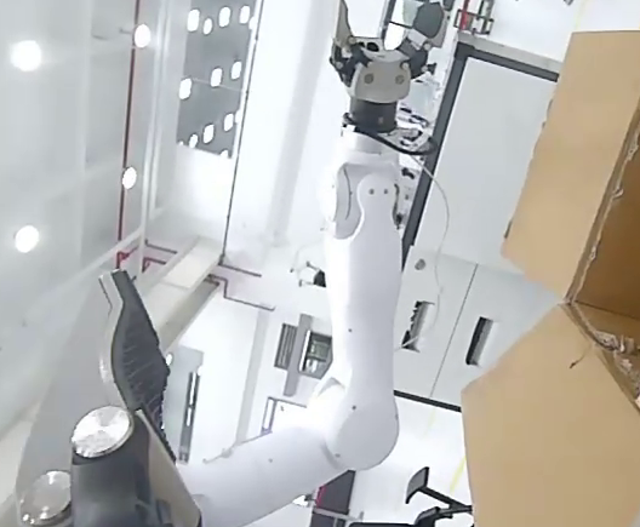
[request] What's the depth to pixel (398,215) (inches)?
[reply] 28.7in, roughly.
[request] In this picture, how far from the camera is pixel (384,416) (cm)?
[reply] About 74.5cm from the camera.
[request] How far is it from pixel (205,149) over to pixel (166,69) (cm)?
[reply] Straight line: 82.9cm.
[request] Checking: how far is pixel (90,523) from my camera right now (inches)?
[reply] The depth is 3.0in.
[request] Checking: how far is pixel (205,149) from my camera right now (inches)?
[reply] That's 231.2in.
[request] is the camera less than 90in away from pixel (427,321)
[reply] Yes
